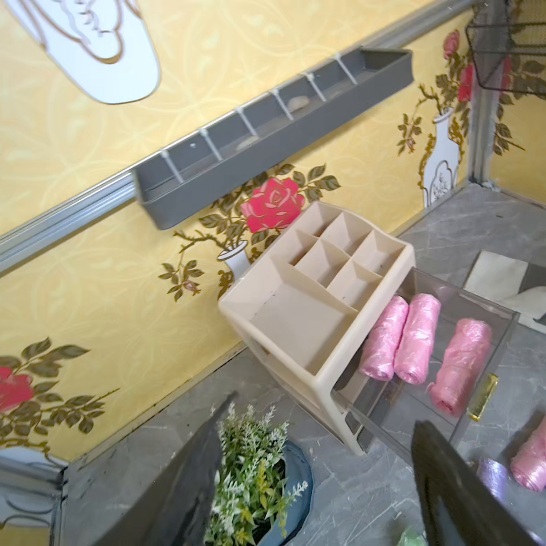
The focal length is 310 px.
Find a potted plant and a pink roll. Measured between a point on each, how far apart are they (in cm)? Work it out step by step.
Potted plant: at (260, 507), depth ≈ 33.6 cm
Pink roll: at (418, 334), depth ≈ 36.4 cm
Offset across the image ≈ 25.2 cm
Depth offset = 36.4 - 33.6 = 2.8 cm
Total distance = √(offset across the image² + depth offset²) = √(25.2² + 2.8²) = 25.4 cm
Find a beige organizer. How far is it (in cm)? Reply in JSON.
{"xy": [303, 305], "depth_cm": 39.7}
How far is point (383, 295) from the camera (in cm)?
35.6
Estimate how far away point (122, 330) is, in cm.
54.7
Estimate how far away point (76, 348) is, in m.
0.52
